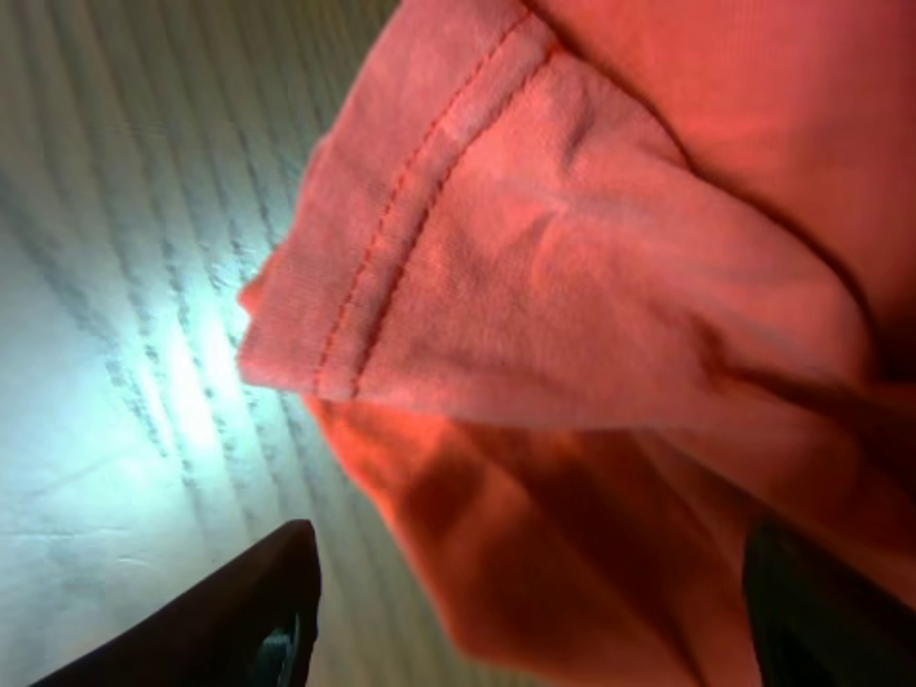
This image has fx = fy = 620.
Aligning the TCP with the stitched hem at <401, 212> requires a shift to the left.
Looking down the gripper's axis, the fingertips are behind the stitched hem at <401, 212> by 0.054 m.
